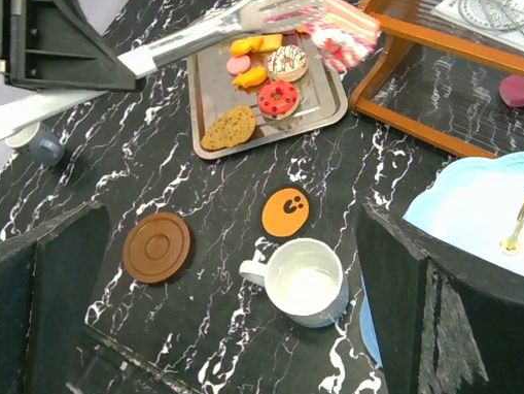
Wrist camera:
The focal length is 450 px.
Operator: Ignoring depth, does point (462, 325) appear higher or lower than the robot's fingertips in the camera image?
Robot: lower
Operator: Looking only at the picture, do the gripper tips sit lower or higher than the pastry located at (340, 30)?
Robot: lower
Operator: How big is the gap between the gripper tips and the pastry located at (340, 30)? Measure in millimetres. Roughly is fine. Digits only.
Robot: 248
